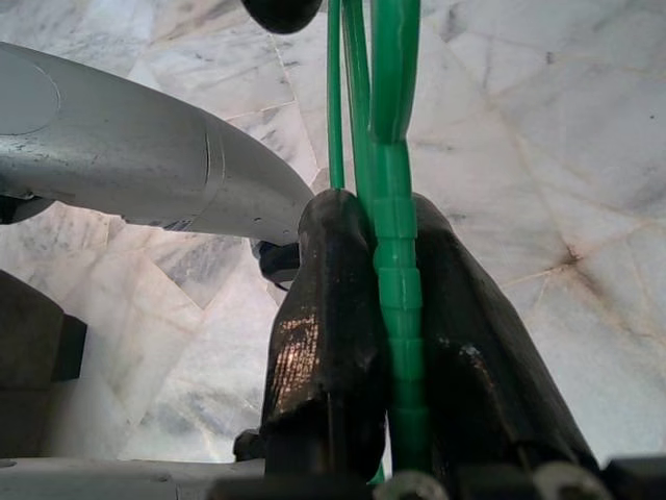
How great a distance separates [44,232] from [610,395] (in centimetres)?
130.4

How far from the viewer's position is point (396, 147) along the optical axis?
2.53 inches

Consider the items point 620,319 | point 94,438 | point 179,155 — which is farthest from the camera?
point 94,438

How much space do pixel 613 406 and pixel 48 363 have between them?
1023mm

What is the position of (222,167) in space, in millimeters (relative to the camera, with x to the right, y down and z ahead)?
(-76, -54, 283)

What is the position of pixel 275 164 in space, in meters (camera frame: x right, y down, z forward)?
(-0.047, -0.065, 0.330)

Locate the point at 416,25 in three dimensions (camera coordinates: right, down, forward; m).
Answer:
(0.011, -0.030, 0.057)

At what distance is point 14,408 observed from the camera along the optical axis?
77.6cm

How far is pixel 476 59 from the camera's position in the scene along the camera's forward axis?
0.951 m

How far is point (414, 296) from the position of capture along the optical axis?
0.061 m

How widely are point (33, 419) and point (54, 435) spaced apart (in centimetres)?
8.6

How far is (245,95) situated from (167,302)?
20.49 inches

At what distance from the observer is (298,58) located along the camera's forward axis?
1006 mm

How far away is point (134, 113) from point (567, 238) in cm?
75.0

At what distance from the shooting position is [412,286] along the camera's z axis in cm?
6.1

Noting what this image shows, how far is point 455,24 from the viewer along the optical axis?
100.7 centimetres

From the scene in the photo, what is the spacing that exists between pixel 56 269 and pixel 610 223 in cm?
122.8

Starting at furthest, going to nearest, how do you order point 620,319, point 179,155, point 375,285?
1. point 620,319
2. point 179,155
3. point 375,285

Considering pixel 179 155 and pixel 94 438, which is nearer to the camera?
pixel 179 155

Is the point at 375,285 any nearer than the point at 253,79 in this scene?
Yes

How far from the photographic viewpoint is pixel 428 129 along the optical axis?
91.6 centimetres

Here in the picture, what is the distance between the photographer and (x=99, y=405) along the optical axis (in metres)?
0.872

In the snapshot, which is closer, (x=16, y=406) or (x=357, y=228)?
(x=357, y=228)
